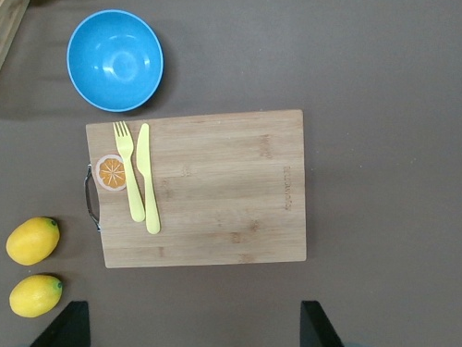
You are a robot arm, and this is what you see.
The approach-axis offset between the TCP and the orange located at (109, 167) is 39.9 cm.
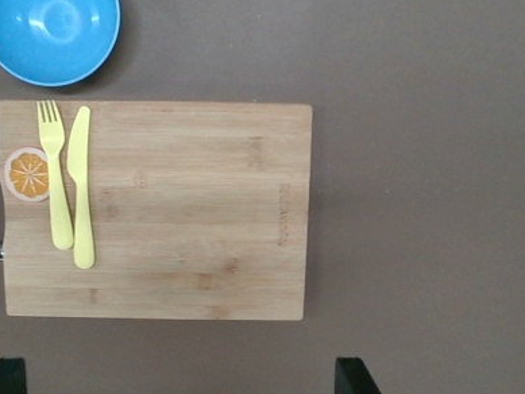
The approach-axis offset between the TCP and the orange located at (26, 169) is 39.0 cm.
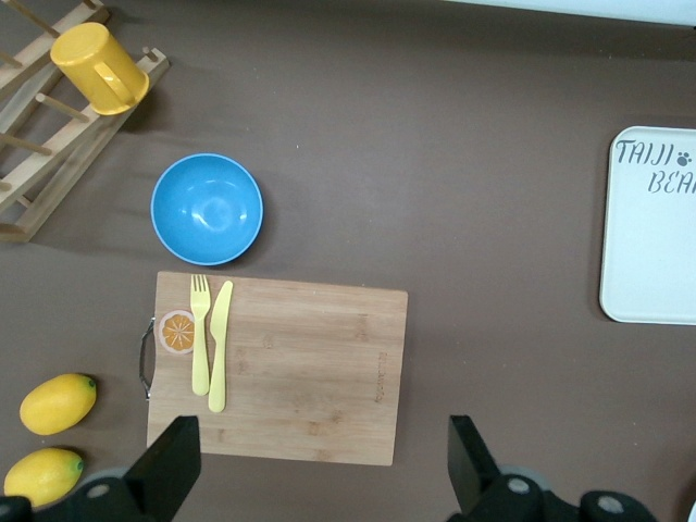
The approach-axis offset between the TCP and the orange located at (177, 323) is 38.3 cm.
